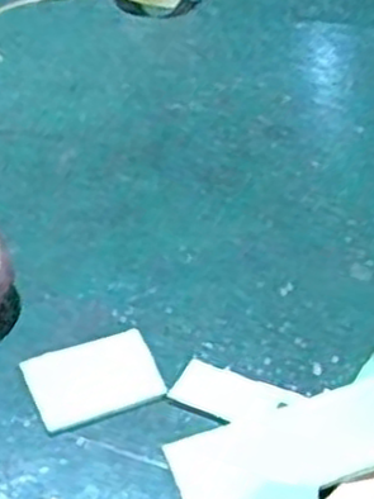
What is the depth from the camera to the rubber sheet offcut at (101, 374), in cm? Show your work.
Edge pixels: (32, 400), (154, 358)
Actual span across the view ≈ 5.6 cm
Apparent span = √((154 − 32)² + (400 − 358)²) = 129 px
Focal length ≈ 940 px
Distance from the camera = focal length × actual span / apparent span = 940 × 5.6 / 129 = 40.8 cm
